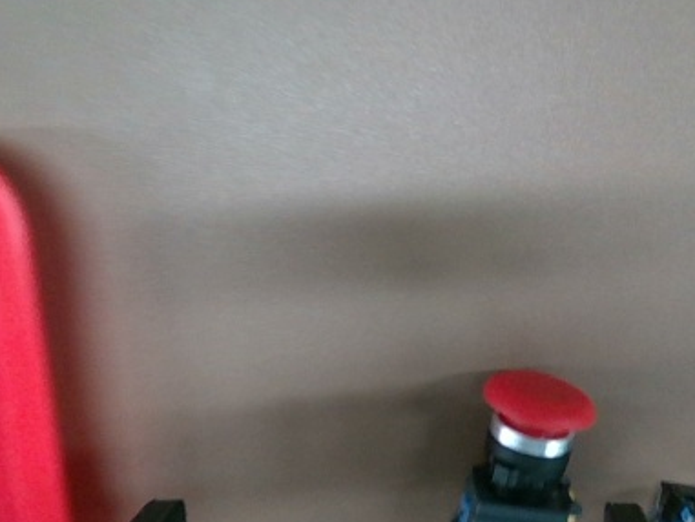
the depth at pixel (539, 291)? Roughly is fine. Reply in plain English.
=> Depth: 25 cm.
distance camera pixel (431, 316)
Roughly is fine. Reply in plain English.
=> I'd estimate 25 cm.
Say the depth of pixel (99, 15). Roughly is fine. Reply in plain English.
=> I'd say 24 cm.
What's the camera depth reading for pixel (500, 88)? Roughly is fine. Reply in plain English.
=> Its depth is about 24 cm.
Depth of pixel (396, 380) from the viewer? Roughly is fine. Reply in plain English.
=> I'd estimate 25 cm.
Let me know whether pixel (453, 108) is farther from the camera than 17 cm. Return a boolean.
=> True
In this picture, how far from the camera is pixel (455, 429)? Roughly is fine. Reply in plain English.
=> I'd estimate 26 cm.
